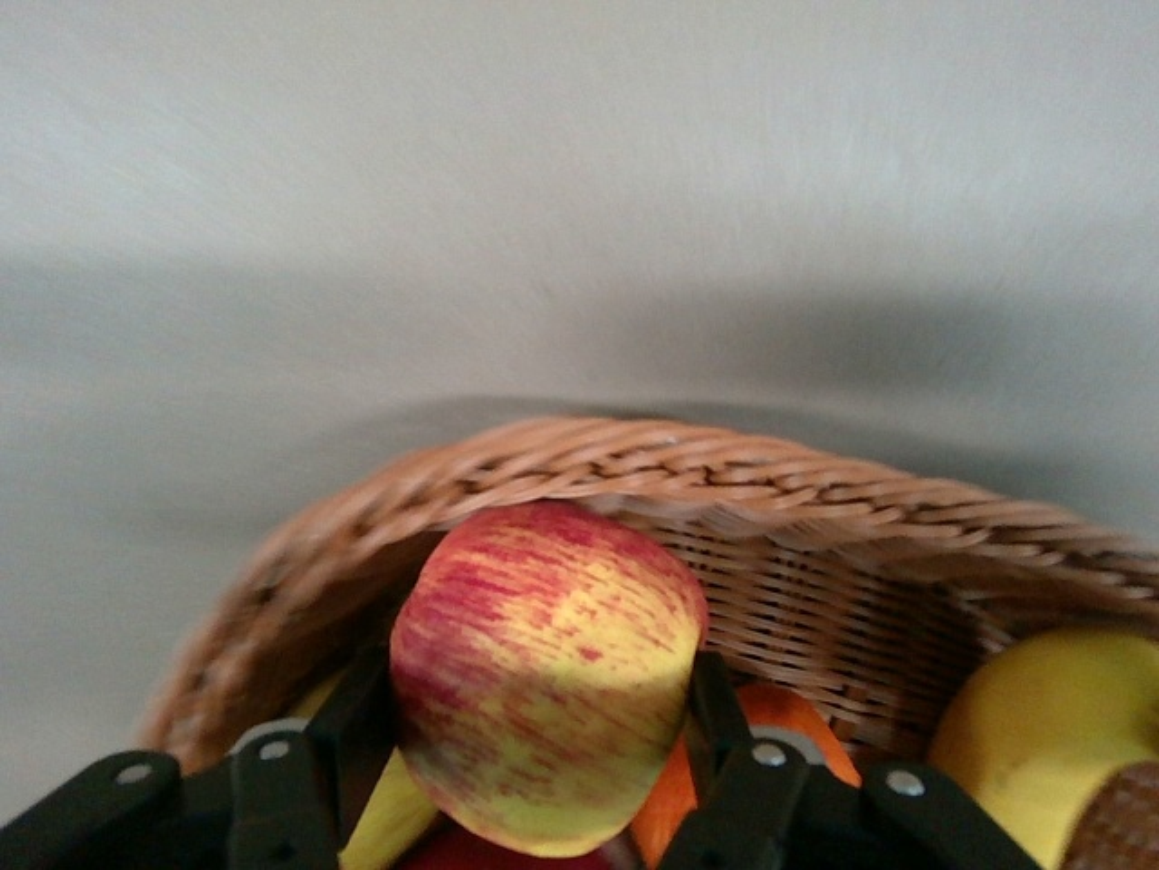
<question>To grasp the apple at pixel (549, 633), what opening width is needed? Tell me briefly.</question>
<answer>Something like 6.2cm.</answer>
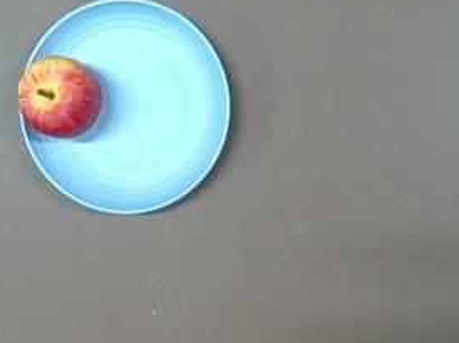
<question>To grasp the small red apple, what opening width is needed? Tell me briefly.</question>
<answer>Something like 7.3cm.</answer>
